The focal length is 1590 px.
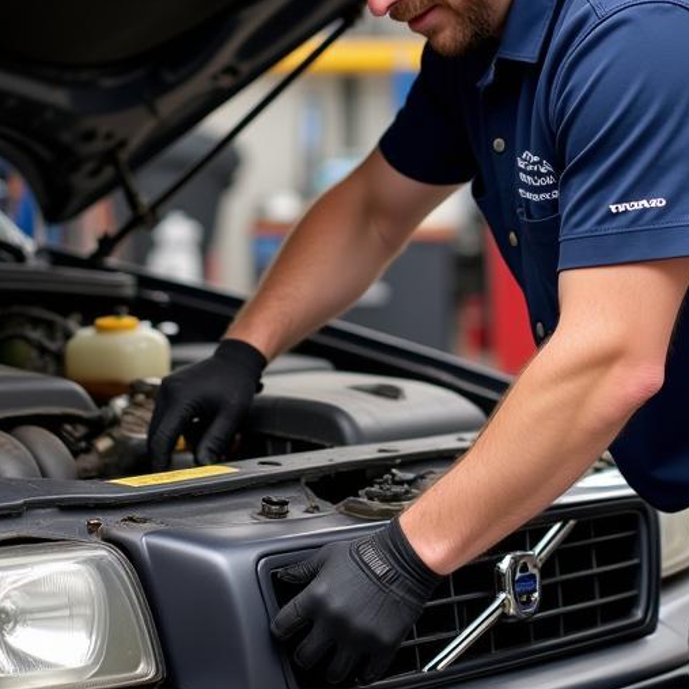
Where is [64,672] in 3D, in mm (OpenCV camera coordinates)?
(-263, 308, 1500)

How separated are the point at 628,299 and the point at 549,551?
368 millimetres

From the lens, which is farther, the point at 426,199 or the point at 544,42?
the point at 426,199

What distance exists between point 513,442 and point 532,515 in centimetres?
8

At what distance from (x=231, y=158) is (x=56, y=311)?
8510 millimetres

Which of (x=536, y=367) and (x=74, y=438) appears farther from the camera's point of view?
(x=74, y=438)

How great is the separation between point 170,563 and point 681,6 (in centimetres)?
76

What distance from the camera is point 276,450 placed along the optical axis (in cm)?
230

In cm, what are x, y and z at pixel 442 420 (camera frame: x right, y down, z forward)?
(14, 11, 226)

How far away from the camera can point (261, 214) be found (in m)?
15.2

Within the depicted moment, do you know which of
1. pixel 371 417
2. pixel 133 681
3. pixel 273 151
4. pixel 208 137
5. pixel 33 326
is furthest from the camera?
pixel 273 151

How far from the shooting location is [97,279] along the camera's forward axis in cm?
280

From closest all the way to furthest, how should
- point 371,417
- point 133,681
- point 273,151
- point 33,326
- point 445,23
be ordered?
point 133,681 → point 445,23 → point 371,417 → point 33,326 → point 273,151

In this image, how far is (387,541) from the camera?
1558 mm

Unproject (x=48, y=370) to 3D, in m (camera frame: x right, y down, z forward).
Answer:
(-0.49, 0.04, 2.63)

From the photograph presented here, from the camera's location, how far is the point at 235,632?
5.02ft

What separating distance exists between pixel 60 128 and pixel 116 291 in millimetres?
317

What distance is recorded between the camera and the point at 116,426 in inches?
91.7

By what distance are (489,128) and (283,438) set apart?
0.59m

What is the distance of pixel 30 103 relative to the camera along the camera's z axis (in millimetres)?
2805

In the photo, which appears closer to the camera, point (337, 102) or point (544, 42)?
point (544, 42)

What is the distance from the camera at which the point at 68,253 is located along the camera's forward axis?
10.3ft

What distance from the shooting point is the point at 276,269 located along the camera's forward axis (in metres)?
2.32
